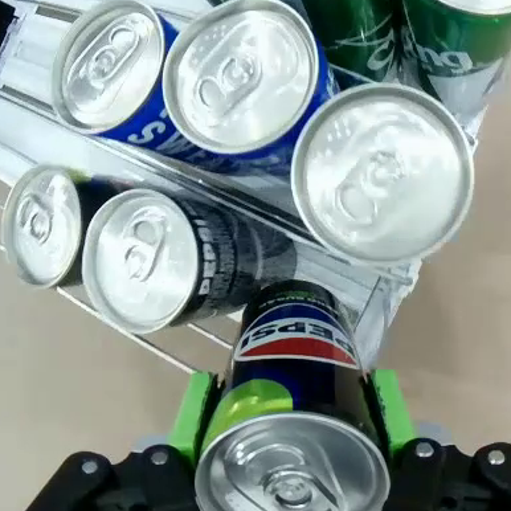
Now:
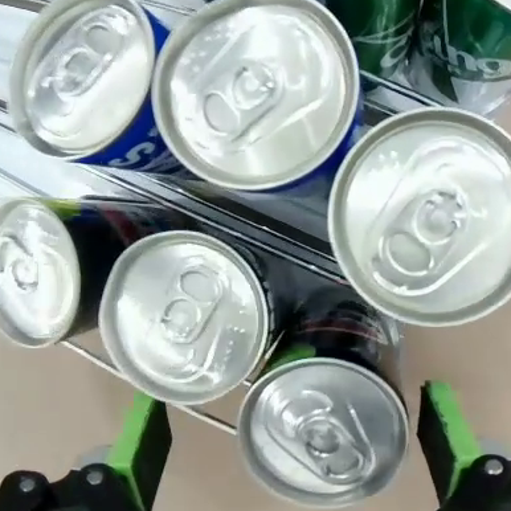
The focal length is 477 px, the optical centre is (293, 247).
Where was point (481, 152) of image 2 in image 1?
[417, 120]
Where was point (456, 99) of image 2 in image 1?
[439, 99]
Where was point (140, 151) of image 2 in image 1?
[154, 129]
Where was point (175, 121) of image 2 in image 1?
[178, 100]
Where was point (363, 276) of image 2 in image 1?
[319, 223]
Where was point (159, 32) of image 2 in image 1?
[170, 33]
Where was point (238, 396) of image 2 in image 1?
hidden
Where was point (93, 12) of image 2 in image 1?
[119, 18]
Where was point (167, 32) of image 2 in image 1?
[176, 34]
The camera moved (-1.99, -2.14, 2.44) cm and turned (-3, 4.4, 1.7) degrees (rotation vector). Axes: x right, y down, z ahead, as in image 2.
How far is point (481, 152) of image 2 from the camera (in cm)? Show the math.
Same point in image 1: (417, 120)
Lens distortion: too large to triangulate
Depth: about 10.6 cm
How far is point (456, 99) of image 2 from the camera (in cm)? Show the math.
Same point in image 1: (439, 99)
Lens distortion: too large to triangulate
Depth: about 19.7 cm
